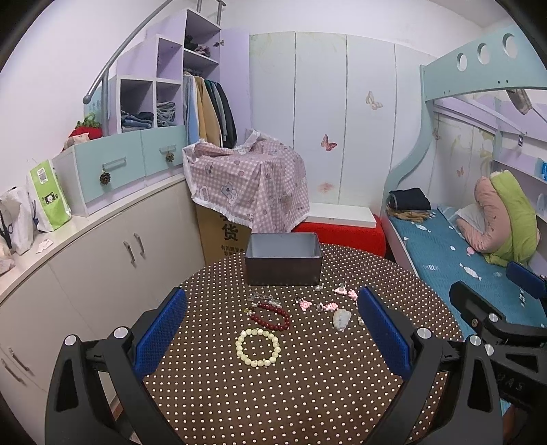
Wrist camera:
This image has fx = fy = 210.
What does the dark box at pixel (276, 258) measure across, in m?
About 0.140 meters, judging by the image.
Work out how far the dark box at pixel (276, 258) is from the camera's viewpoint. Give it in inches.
Close to 14.8 inches.
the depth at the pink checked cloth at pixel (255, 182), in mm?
It's about 976 millimeters away.
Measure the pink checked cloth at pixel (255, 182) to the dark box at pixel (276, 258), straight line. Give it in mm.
I get 664 millimeters.
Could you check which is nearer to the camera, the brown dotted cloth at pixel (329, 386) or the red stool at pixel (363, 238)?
The brown dotted cloth is in front.
